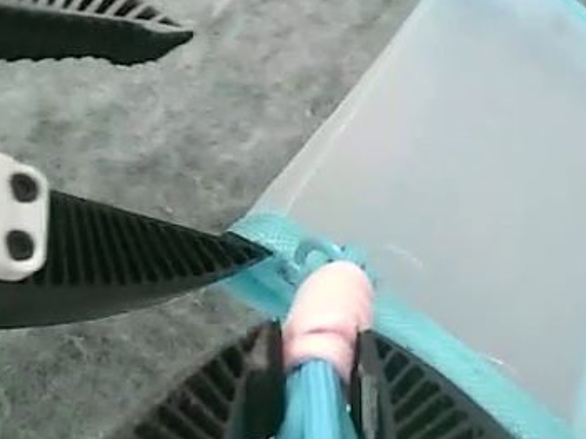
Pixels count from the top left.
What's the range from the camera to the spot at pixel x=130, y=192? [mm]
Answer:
About 286 millimetres.
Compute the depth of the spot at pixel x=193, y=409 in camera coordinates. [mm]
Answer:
About 108 millimetres from the camera.
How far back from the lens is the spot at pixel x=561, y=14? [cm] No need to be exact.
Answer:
Around 33 centimetres.
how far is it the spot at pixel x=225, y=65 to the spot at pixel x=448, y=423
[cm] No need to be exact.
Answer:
Looks like 23 centimetres.
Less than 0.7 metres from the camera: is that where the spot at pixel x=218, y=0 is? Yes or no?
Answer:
yes
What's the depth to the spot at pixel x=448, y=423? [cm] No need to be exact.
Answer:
Estimated at 10 centimetres.
